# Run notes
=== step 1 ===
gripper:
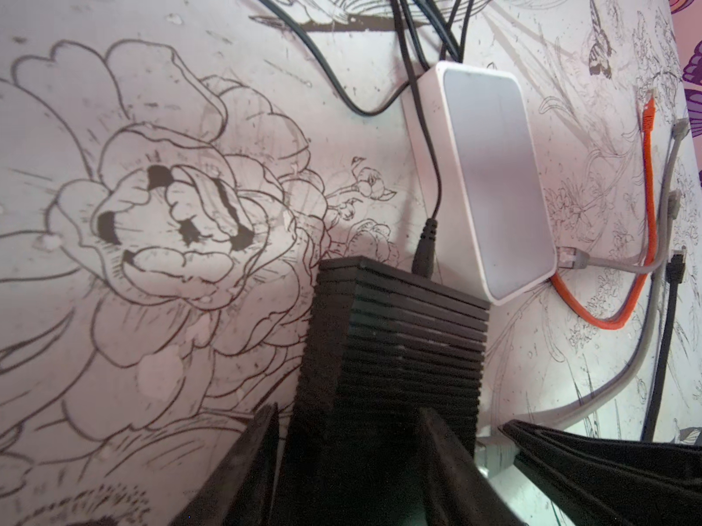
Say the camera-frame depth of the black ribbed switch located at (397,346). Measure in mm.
Looks like 94 mm.

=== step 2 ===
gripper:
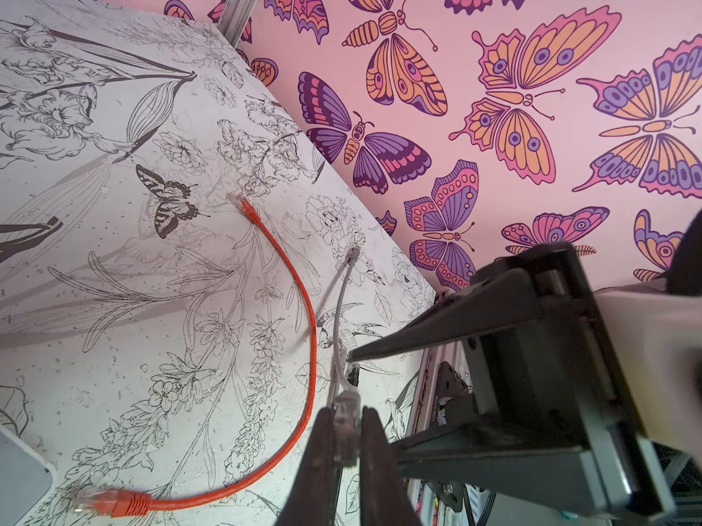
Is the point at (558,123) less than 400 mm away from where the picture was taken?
no

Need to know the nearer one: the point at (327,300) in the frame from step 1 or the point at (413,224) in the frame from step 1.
The point at (327,300) in the frame from step 1, it seems.

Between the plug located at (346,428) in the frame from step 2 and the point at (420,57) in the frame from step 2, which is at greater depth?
That's the point at (420,57) in the frame from step 2.

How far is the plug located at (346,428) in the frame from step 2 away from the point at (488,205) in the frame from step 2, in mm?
approx 603 mm

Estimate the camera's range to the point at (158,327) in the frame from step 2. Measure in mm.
The depth is 268 mm.

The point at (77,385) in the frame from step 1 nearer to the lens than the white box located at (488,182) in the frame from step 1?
yes

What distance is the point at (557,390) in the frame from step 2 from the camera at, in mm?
120 mm or so.

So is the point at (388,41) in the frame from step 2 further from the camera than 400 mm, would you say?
yes

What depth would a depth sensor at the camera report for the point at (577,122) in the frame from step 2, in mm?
Roughly 491 mm.

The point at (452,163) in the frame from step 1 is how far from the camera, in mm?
Somewhere near 126 mm.

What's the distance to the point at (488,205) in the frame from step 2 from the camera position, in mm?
I'd estimate 600 mm.

